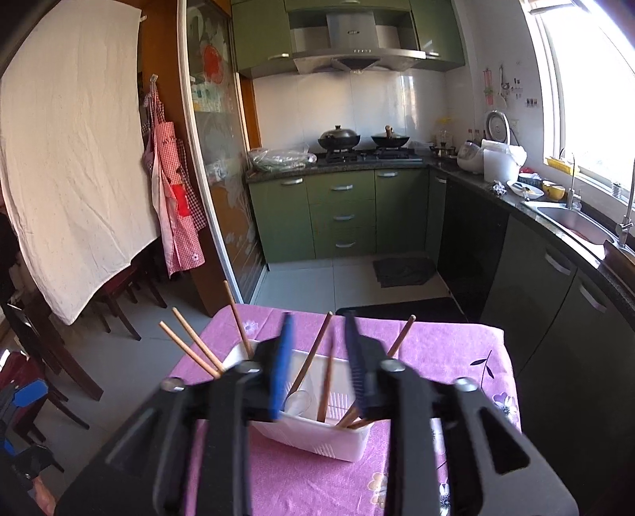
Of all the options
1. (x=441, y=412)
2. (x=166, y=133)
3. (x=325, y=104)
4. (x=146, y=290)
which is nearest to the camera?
(x=441, y=412)

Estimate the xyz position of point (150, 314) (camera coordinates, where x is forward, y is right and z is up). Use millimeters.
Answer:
(1648, -1355, -429)

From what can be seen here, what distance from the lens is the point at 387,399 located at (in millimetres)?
66

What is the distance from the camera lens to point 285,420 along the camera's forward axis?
170 mm

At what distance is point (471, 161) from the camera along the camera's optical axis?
3.590ft

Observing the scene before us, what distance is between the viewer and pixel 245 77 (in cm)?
152.5

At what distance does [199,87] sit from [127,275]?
132.9 cm

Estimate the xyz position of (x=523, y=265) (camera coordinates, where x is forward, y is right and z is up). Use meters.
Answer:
(0.669, 0.780, -0.013)

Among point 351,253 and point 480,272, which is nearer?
point 480,272

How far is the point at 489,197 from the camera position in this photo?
848mm

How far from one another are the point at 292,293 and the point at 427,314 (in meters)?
0.930

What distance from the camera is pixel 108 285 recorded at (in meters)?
1.207

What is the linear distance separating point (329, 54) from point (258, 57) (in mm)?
517

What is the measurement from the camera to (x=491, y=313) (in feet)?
3.034

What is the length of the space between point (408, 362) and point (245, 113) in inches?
76.85

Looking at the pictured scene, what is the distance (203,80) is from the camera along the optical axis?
96.9 cm

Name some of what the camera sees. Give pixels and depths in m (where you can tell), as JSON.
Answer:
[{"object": "white holder", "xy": [318, 430], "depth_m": 0.162}, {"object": "chopstick", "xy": [327, 381]}]

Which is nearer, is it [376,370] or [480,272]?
[376,370]
